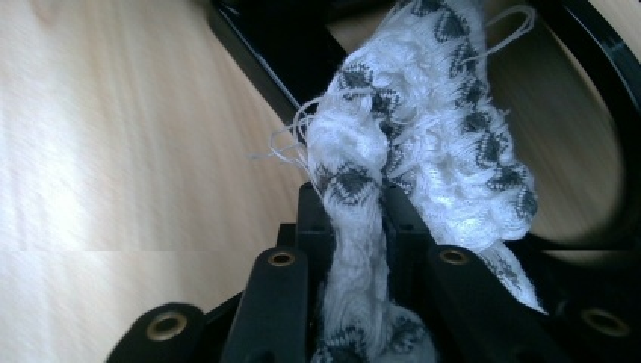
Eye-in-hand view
**Is the surface at (239, 108) more in the foreground than the white patterned cloth near (422, 142)?**
no

**Next, the distance between the white patterned cloth near (422, 142) and the surface at (356, 191).**
32 mm

**how far is it the surface at (262, 177) to the surface at (396, 286)**
62 mm

**what is distance of the surface at (262, 177) to the camera**
120 mm

**Camera distance of the surface at (117, 303)?**
91 mm

